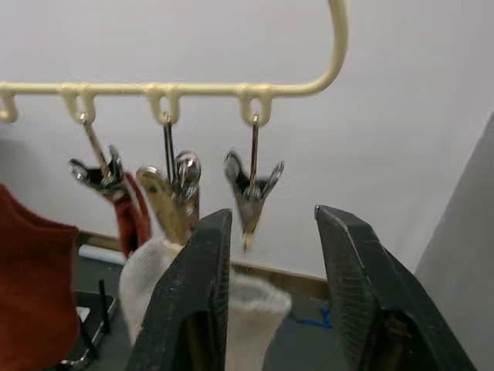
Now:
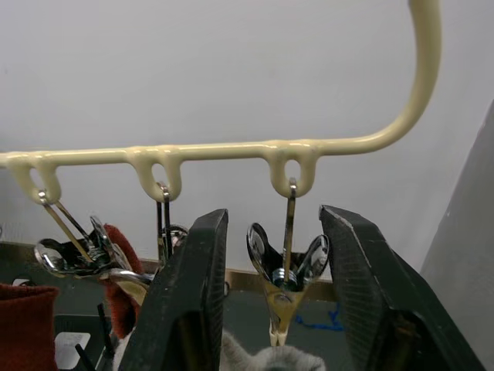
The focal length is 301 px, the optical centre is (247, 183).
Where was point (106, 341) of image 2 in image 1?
[104, 317]
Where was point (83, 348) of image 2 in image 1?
[83, 321]
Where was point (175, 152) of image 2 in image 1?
moved
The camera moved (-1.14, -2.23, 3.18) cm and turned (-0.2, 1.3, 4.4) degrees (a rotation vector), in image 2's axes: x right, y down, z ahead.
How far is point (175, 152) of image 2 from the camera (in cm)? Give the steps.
Match in image 1: it moved, so can't triangulate
Depth by eye: about 11.4 cm
